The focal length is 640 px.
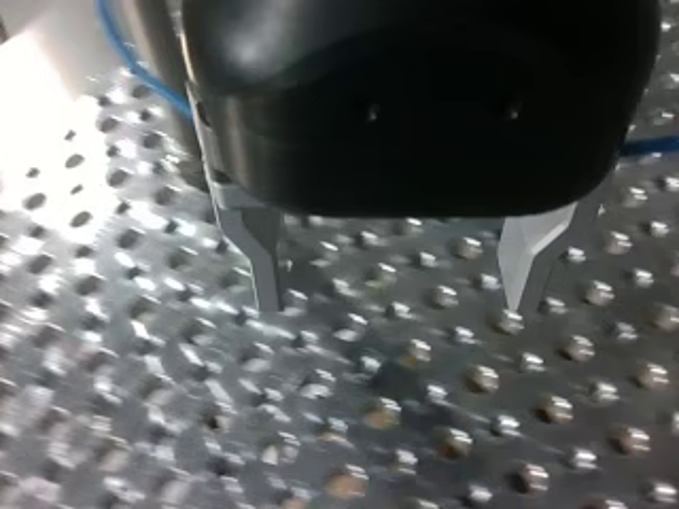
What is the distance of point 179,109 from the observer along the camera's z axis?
0.21 meters

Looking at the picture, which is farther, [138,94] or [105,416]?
[138,94]

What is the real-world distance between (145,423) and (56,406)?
27 millimetres

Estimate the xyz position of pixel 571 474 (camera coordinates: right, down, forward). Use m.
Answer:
(0.058, 0.055, 0.160)

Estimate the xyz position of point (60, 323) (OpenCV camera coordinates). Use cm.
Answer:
(-8.4, 2.1, 19.6)

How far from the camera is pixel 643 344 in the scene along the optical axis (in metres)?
0.18

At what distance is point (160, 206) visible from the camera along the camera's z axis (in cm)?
22.0

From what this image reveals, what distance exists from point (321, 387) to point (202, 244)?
0.210 ft

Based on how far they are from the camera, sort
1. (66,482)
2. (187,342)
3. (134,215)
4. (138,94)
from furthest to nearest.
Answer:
(138,94) → (134,215) → (187,342) → (66,482)

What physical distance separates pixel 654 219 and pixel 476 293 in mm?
63

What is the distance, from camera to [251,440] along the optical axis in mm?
171

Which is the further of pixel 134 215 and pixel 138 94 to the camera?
pixel 138 94

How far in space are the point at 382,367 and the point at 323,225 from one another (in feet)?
0.18

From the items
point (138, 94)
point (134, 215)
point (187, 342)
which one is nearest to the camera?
point (187, 342)

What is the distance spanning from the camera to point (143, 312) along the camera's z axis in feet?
0.64

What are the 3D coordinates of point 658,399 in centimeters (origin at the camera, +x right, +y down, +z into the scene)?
(8.5, 3.9, 16.9)

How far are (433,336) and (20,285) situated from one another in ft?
0.43

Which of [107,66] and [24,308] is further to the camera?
[107,66]

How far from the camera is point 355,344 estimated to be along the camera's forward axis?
0.18 m

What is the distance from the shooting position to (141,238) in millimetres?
213

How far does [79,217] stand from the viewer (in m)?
0.22

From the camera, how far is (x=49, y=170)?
23.3 centimetres

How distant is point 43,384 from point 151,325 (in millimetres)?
34
